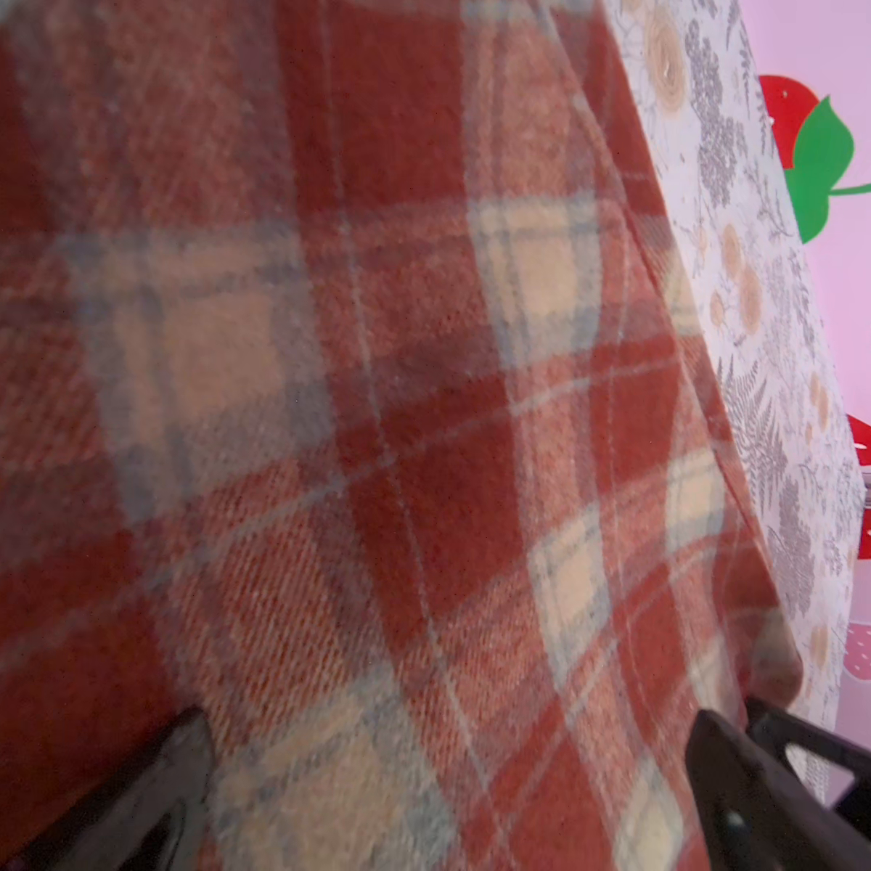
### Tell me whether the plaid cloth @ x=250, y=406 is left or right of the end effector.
Left.

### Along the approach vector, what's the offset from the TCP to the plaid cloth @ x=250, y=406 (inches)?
1.2 inches.

